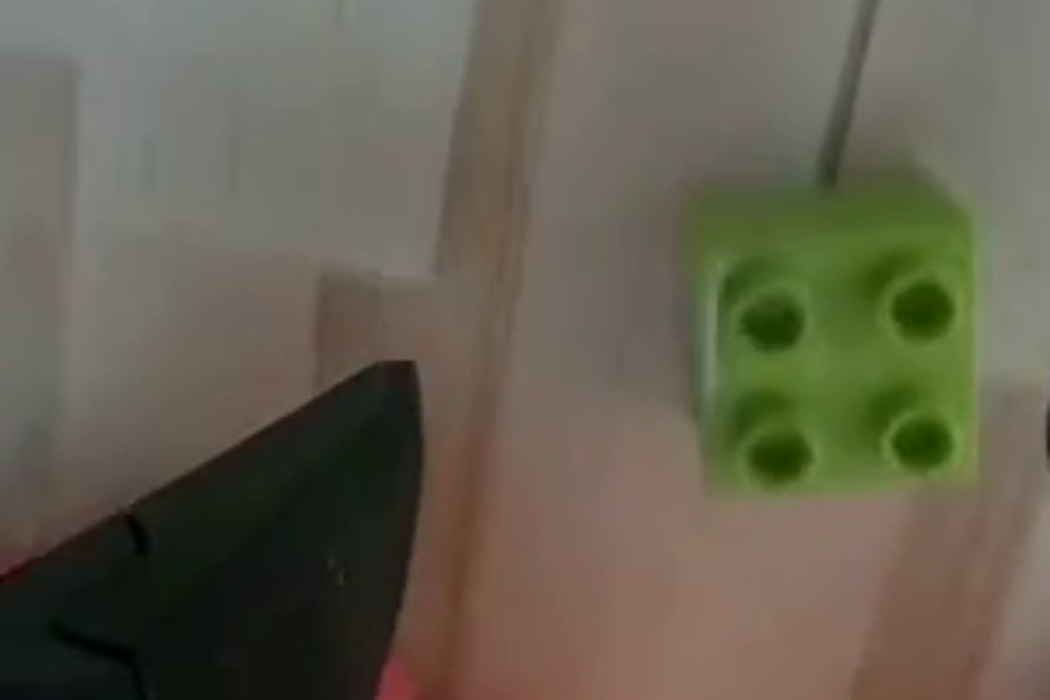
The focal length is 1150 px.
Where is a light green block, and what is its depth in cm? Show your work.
Location: (838, 334)
Edges: (691, 339), (974, 323)
Size in the image = √((974 - 691)² + (339 - 323)²) = 283 px
Actual size ≈ 3.1 cm
Distance = focal length × actual size / size in the image = 1150 × 3.1 / 283 = 12.6 cm
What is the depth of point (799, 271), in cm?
12.5
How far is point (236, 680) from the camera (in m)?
0.068
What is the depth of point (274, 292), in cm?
14.3
